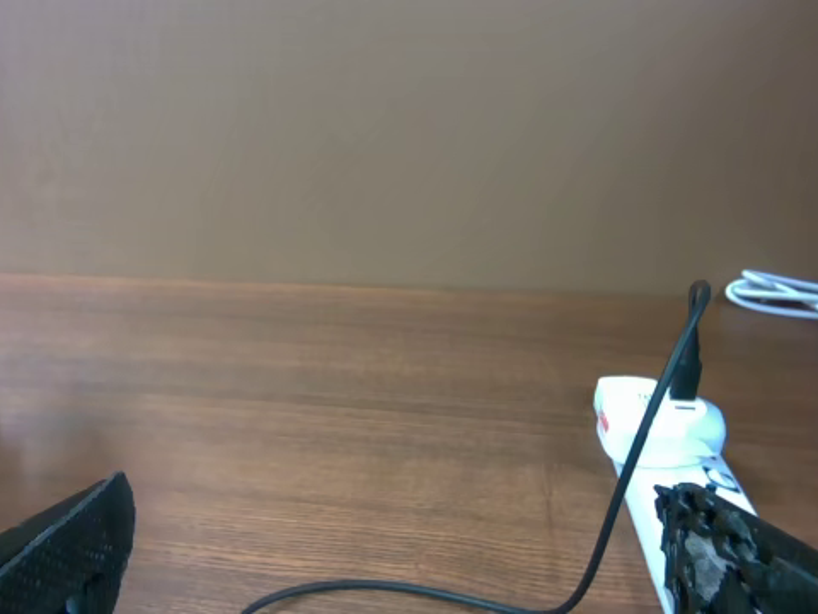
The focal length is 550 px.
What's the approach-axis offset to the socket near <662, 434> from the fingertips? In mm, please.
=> 198 mm
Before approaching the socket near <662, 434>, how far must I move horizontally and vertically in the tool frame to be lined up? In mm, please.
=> Right by 156 mm, then down by 136 mm
